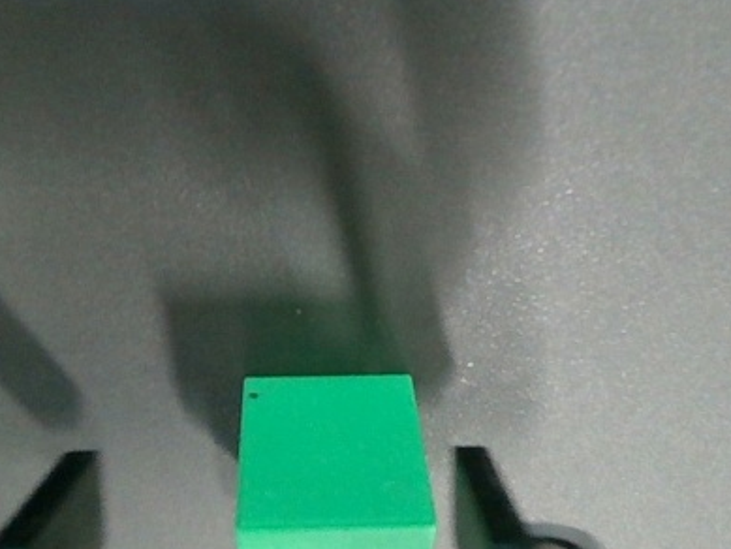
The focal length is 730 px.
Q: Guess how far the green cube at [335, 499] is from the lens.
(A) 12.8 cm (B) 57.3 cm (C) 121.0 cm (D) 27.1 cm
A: A
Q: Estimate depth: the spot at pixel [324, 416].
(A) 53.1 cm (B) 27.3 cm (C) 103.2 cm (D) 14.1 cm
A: D
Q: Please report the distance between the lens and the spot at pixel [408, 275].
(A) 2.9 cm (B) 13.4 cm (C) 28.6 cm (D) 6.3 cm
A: B
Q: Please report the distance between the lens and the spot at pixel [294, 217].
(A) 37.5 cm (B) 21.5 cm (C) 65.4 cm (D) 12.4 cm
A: D
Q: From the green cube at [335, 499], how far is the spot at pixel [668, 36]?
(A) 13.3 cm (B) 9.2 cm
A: B
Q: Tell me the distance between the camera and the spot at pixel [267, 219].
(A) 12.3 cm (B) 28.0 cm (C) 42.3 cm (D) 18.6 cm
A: A
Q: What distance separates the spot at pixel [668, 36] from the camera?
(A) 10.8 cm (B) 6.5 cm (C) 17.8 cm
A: A
